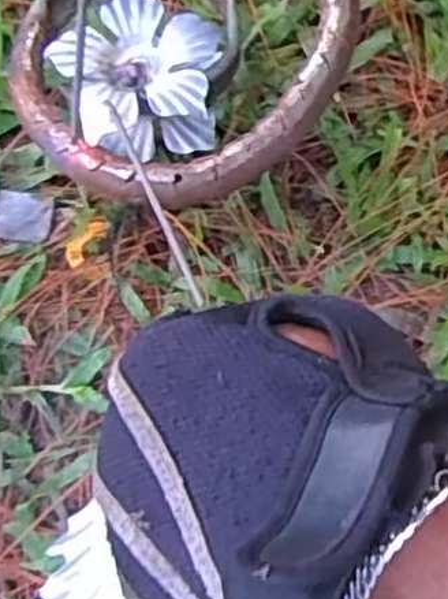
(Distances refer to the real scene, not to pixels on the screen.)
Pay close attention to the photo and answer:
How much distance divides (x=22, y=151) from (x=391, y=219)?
212 mm

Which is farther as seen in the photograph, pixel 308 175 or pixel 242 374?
pixel 308 175

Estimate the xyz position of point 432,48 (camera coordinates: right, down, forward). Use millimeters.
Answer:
(125, -151, 485)

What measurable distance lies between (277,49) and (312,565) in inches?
15.19

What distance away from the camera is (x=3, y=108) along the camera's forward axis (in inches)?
19.13

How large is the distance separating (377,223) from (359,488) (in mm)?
296

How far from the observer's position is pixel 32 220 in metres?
0.473

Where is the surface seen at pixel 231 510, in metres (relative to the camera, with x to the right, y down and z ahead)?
(0.002, 0.050, 0.204)

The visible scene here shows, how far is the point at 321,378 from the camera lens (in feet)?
0.684

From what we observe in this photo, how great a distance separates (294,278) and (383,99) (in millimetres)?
127

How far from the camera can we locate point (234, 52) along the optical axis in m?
0.398

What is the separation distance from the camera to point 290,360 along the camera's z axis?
21.3cm

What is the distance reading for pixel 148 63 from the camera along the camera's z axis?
391 millimetres

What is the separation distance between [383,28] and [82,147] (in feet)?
0.695

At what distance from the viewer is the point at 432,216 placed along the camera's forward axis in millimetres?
466

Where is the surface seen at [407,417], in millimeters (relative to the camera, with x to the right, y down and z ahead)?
(41, 26, 184)

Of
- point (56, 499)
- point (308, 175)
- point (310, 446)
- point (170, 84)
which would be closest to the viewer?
point (310, 446)

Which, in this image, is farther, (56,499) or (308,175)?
(308,175)

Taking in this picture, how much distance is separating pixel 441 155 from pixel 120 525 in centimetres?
32.4

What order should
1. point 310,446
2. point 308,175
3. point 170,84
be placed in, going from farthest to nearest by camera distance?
point 308,175 → point 170,84 → point 310,446

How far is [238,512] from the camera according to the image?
0.202m

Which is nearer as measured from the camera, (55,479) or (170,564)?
(170,564)

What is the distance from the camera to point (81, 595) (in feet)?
1.354
